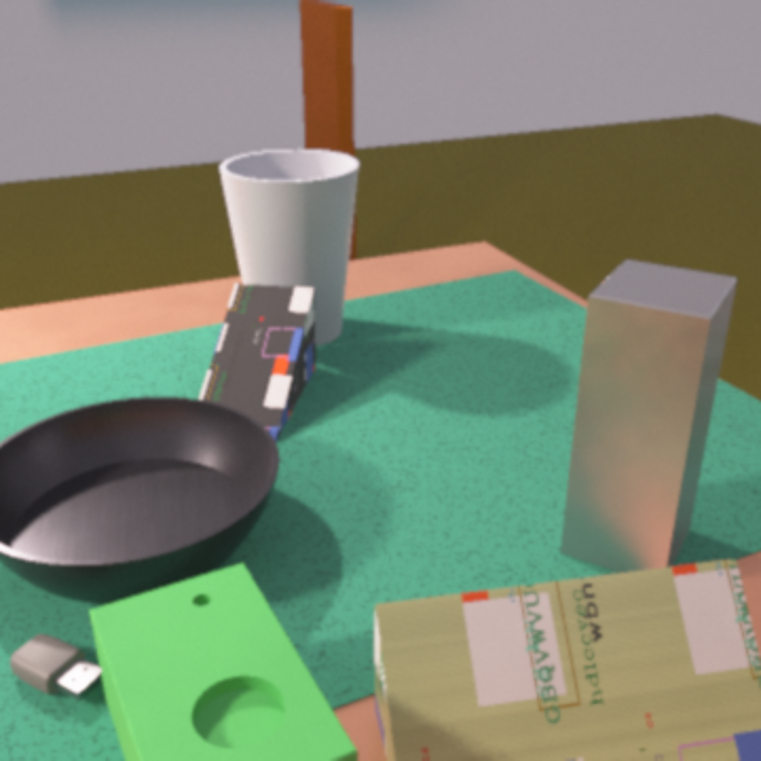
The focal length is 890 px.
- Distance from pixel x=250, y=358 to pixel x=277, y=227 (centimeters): 8.3 centimetres
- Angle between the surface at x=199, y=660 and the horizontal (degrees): 0°
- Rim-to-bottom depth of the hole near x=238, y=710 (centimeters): 0.5 centimetres
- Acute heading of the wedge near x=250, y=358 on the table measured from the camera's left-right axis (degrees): 80°
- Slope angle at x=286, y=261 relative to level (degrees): 83°
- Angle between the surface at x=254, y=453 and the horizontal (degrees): 66°
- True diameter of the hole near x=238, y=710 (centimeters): 2.6 centimetres
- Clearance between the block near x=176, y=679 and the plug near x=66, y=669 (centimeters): 0.6 centimetres
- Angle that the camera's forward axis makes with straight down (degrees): 63°
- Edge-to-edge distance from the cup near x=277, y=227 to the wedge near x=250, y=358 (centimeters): 1.7 centimetres
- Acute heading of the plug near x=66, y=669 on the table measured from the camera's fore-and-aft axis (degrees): 61°
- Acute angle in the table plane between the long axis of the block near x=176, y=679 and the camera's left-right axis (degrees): 62°
